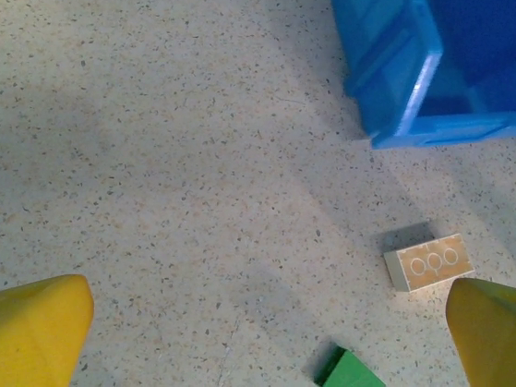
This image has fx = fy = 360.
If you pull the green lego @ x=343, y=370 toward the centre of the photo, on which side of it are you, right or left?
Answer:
left
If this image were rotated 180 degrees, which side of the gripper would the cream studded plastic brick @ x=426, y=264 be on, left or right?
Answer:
left
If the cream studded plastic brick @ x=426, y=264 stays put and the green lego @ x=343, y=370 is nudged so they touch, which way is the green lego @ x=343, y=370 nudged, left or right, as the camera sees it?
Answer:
right
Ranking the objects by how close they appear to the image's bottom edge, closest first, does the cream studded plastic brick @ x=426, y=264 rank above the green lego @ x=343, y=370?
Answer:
no
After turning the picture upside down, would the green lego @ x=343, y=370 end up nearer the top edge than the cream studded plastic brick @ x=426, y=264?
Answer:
yes
